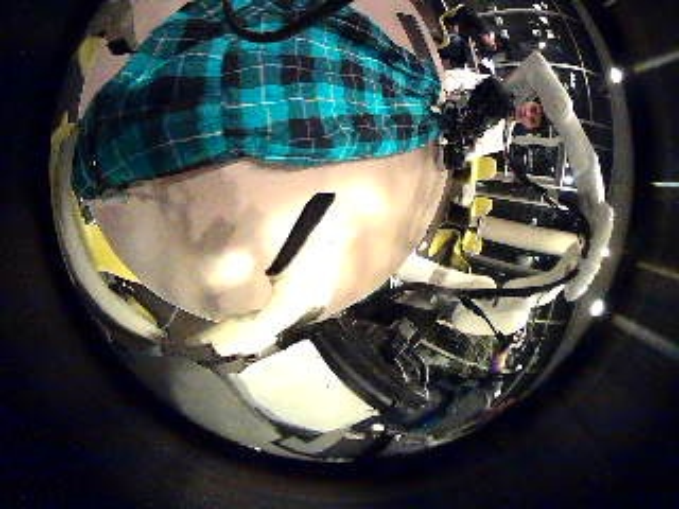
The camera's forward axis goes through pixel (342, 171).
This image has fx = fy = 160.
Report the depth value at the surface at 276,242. 176 millimeters
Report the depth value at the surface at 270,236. 171 millimeters
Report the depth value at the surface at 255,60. 120 millimeters
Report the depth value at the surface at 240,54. 109 millimeters
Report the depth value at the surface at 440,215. 2467 millimeters
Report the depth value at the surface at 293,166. 183 millimeters
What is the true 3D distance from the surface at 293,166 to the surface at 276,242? 95 millimeters
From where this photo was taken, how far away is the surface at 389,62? 253 millimeters
